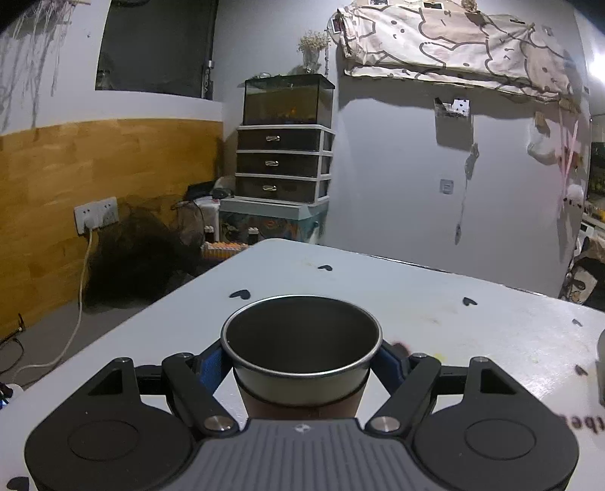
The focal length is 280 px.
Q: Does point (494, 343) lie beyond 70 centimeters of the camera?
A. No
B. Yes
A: A
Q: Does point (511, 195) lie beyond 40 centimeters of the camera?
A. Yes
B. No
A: A
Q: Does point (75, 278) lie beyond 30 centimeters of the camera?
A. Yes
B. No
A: A
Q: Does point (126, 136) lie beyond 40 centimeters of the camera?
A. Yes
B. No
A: A
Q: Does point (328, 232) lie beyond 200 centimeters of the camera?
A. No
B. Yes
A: A
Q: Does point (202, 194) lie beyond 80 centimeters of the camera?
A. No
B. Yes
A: B
